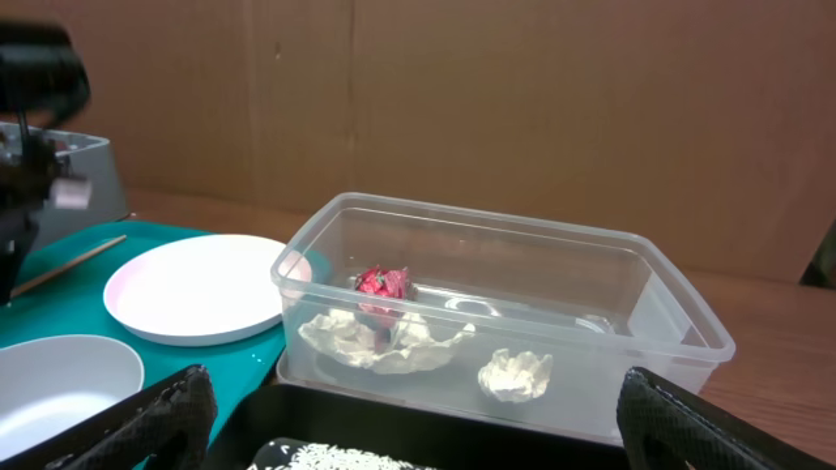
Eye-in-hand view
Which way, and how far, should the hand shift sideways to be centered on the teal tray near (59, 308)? Best guess: 32.8 cm to the left.
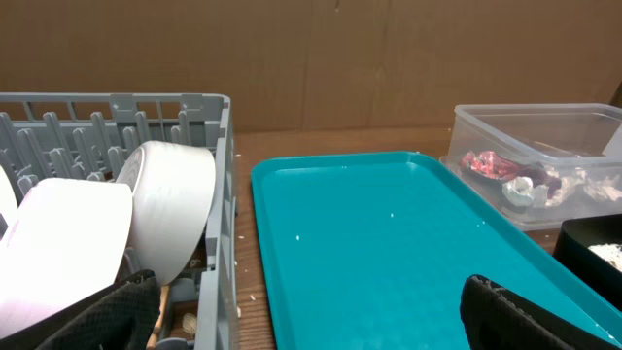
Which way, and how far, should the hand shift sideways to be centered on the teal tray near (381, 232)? Best guess: 8.2 cm to the right.
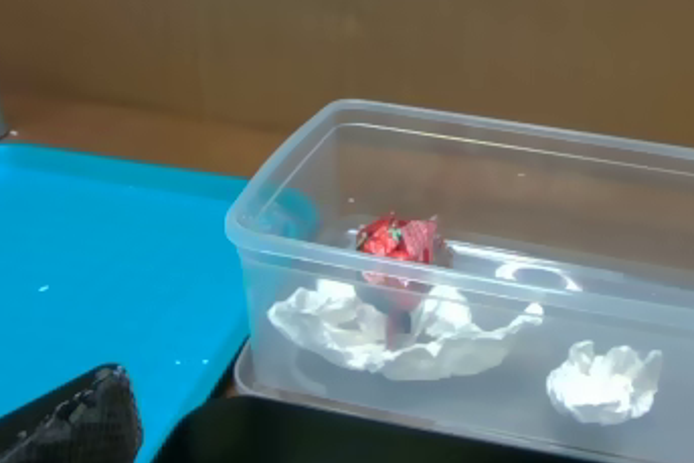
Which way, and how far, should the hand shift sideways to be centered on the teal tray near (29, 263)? Best guess: 26.6 cm to the left.
